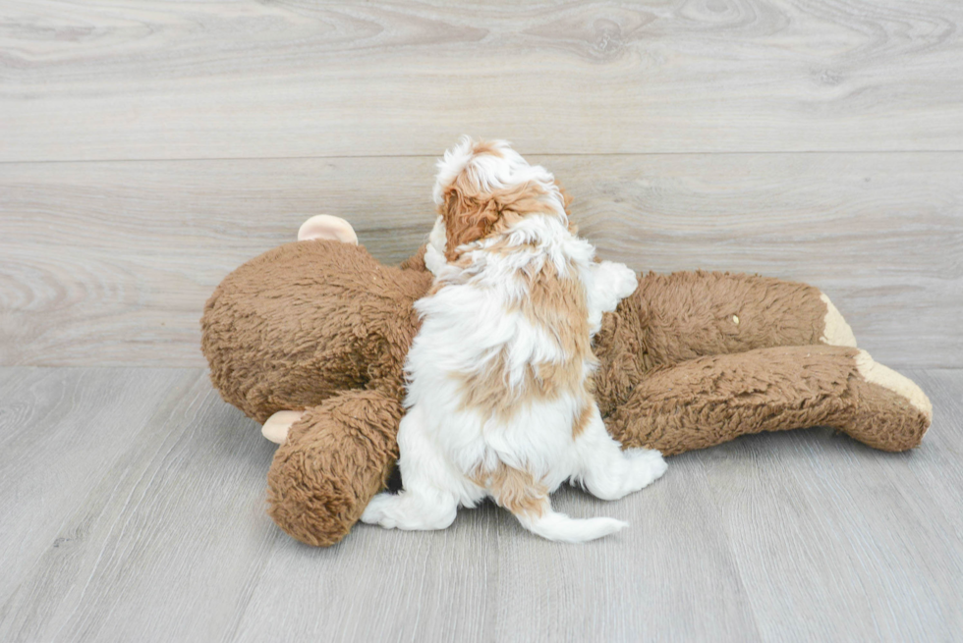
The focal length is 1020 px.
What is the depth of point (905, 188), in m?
0.847
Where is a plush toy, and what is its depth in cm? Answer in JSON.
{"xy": [644, 383], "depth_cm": 78.6}
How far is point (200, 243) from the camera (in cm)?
89.6
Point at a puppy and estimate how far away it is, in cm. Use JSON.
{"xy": [509, 357], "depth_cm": 68.3}
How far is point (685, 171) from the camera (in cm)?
84.3
